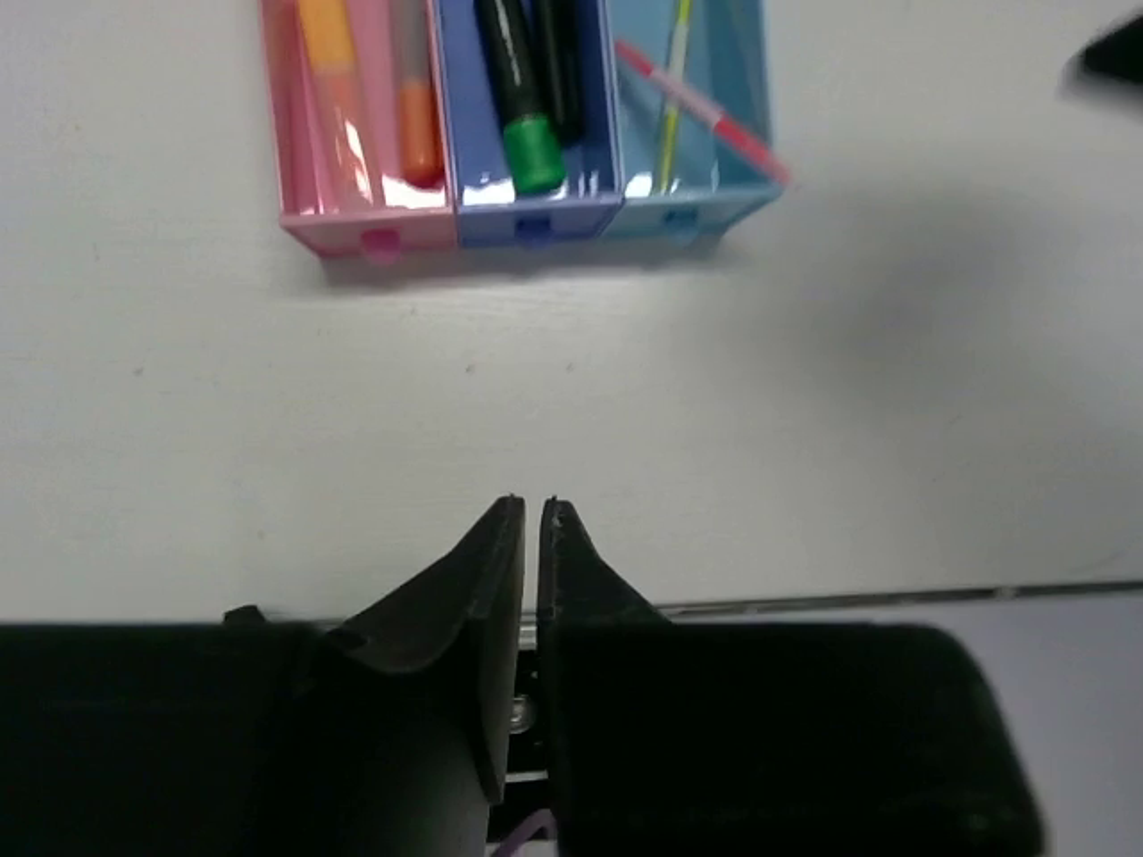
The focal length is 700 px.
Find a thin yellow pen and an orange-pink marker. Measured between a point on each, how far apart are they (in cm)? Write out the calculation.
Thin yellow pen: at (675, 63), depth ≈ 37.6 cm
Orange-pink marker: at (327, 34), depth ≈ 34.6 cm
Gap in the image plane ≈ 17.8 cm
Depth gap = 37.6 - 34.6 = 3.0 cm
Total distance = √(gap in the image plane² + depth gap²) = √(17.8² + 3.0²) = 18.1 cm
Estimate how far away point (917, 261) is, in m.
0.407
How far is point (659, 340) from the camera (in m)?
0.391
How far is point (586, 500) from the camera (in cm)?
39.1
